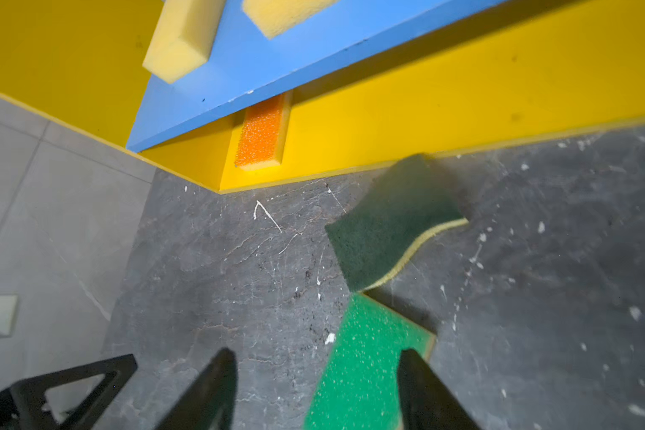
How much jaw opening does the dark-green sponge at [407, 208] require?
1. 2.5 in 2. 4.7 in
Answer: 1
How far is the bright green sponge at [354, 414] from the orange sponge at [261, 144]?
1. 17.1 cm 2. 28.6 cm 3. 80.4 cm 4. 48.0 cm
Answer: 2
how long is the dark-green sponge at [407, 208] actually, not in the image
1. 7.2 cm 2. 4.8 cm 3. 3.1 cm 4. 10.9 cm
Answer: 4
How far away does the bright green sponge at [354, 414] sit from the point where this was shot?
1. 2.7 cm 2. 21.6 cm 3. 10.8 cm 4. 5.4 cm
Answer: 2
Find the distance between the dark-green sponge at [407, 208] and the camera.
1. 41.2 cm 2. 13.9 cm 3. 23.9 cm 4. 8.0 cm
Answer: 3
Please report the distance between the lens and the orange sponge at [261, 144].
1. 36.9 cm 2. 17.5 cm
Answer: 1
